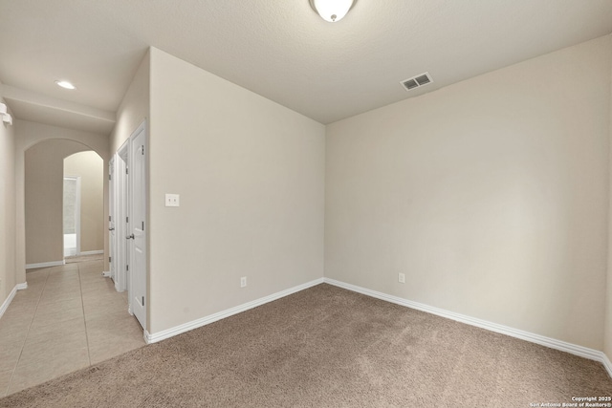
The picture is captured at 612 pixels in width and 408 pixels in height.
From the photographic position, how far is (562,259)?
7.09ft

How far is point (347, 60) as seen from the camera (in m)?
2.37

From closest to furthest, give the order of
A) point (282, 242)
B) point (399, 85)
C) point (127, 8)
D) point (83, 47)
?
point (127, 8), point (83, 47), point (399, 85), point (282, 242)

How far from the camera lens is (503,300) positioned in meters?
2.45

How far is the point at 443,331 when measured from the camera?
2496 mm

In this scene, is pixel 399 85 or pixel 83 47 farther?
pixel 399 85

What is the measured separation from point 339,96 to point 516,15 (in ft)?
5.72

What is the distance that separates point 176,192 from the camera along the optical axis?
93.3 inches

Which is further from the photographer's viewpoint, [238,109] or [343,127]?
[343,127]

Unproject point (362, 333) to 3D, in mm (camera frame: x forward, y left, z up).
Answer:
(2439, -567, -1296)

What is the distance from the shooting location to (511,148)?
2.41 m

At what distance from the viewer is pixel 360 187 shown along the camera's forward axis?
3621mm

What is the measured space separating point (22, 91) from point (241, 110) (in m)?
2.69

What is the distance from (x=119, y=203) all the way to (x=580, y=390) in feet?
17.3

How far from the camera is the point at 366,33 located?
201 cm

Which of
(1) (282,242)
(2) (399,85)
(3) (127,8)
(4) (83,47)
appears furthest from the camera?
(1) (282,242)

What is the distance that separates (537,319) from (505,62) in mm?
2451

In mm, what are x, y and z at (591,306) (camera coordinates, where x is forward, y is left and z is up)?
(2039, -2378, -852)

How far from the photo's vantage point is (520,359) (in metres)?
2.03

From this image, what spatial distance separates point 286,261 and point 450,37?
302 cm

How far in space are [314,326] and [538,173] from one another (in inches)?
103

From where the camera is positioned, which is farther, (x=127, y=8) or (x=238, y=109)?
(x=238, y=109)

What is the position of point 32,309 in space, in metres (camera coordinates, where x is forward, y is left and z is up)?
(2.96, 3.32, -1.27)
